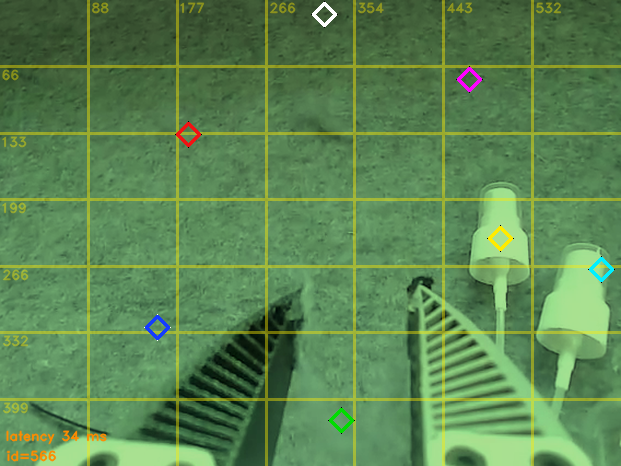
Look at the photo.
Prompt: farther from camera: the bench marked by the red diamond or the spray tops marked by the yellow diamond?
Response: The bench.

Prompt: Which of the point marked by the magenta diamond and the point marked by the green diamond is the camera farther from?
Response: The point marked by the magenta diamond, by depth.

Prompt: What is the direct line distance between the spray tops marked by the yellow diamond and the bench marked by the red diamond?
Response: approx 18.5 cm

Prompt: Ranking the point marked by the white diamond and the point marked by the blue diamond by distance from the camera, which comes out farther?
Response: That's the point marked by the white diamond.

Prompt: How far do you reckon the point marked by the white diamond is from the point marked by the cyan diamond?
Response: Around 23.3 cm, point to point.

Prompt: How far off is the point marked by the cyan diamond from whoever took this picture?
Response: It's roughly 18.7 cm from the lens.

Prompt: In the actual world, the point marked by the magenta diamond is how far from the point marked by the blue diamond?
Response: roughly 20.7 cm

